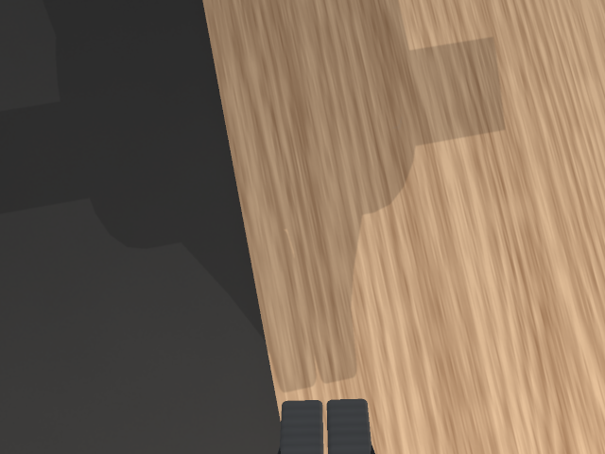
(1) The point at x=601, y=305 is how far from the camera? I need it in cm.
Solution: 17.6 centimetres.
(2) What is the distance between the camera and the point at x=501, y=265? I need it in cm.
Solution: 17.6 centimetres.
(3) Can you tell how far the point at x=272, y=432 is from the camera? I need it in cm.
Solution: 16.5 centimetres.
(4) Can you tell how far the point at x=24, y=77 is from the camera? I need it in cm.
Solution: 17.8 centimetres.
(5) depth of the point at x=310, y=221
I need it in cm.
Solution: 17.5 centimetres.
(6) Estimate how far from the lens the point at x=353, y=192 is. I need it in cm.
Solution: 17.7 centimetres.
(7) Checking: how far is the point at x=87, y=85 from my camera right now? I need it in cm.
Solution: 17.8 centimetres.
